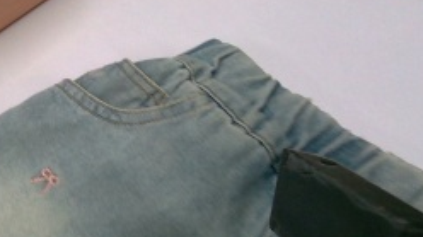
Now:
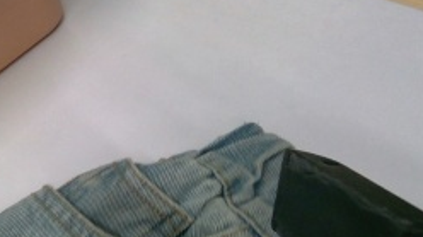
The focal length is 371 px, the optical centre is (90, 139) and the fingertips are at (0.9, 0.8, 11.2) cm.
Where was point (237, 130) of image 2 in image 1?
[204, 43]
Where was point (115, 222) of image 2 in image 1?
[115, 101]
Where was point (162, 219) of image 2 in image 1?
[148, 96]
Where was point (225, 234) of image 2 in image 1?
[189, 97]
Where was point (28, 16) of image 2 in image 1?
out of view
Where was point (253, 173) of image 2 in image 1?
[212, 65]
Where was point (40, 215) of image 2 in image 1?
[60, 96]
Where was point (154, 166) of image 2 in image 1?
[143, 61]
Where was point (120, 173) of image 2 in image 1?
[119, 66]
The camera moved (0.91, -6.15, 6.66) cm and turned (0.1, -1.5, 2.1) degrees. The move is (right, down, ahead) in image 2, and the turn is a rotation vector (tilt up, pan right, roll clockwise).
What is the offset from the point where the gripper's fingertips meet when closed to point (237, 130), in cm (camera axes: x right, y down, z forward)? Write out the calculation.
Match in image 1: (204, 43)
Lens distortion: small
Without the rotation = (204, 43) rotated by (-0.1, 1.5, -2.1) degrees = (211, 39)
Disparity in y = 39 - 130 = -91 px
Pixels from centre = 39 - 139 = -100 px
Depth = (focal length * move down - pixels from centre * move ahead) / disparity = (371 * (-6.15) - (-100) * 6.66) / (-91) = (-2281.65 - (-666)) / (-91) = -1615.65 / (-91) = 17.8 cm
Right of the camera = (x - centre x) * depth / focal length = (237 - 90) * 17.8 / 371 = 7.1 cm
Down from the camera = (y - centre y) * depth / focal length = (130 - 139) * 17.8 / 371 = -0.4 cm
Offset = (right, down, depth) - fingertips = (7.1, -0.4, 17.8) - (0.9, 0.8, 11.2) = (6.2, -1.2, 6.6) cm
Between the fingers? no
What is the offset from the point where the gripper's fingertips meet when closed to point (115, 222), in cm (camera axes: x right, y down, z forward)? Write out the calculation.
Match in image 1: (115, 101)
Lens distortion: small
Without the rotation = (115, 101) rotated by (-0.1, 1.5, -2.1) degrees = (123, 101)
Disparity in y = 101 - 222 = -121 px
Pixels from centre = 101 - 139 = -38 px
Depth = (focal length * move down - pixels from centre * move ahead) / disparity = (371 * (-6.15) - (-38) * 6.66) / (-121) = (-2281.65 - (-253.08)) / (-121) = -2028.57 / (-121) = 16.8 cm
Right of the camera = (x - centre x) * depth / focal length = (115 - 90) * 16.8 / 371 = 1.1 cm
Down from the camera = (y - centre y) * depth / focal length = (222 - 139) * 16.8 / 371 = 3.8 cm
Offset = (right, down, depth) - fingertips = (1.1, 3.8, 16.8) - (0.9, 0.8, 11.2) = (0.2, 3.0, 5.6) cm
Between the fingers? no
